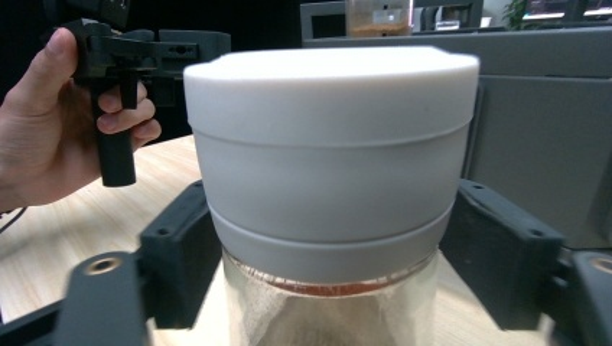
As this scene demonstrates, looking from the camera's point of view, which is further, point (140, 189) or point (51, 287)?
point (140, 189)

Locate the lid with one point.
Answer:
(328, 159)

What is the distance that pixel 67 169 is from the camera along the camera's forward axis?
0.781ft

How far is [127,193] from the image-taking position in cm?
31.4

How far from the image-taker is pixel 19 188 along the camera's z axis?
23.0 centimetres

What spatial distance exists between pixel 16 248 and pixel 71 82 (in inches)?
5.16

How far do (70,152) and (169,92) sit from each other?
88mm

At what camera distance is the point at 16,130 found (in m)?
0.212

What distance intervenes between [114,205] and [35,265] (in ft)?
0.274

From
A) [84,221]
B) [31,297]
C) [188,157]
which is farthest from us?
[188,157]

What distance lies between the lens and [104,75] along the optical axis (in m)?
0.216

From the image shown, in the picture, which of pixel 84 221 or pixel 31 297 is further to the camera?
pixel 84 221

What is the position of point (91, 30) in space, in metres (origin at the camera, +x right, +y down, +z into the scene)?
(-0.138, -0.093, 0.201)

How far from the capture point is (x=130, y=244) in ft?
0.770

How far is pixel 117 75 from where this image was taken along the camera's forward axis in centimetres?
22.3

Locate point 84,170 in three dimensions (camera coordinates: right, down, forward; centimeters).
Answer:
(-17.3, -0.3, 24.5)

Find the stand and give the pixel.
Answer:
[534,130]

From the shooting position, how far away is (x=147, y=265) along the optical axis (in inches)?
2.66

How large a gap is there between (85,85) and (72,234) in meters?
0.118
